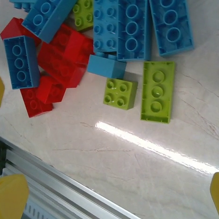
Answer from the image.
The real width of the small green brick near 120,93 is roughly 3.6 centimetres.
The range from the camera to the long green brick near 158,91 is 19.7 centimetres.
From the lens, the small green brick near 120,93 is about 20.6 centimetres away.
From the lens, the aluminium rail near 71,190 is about 28.9 centimetres away.
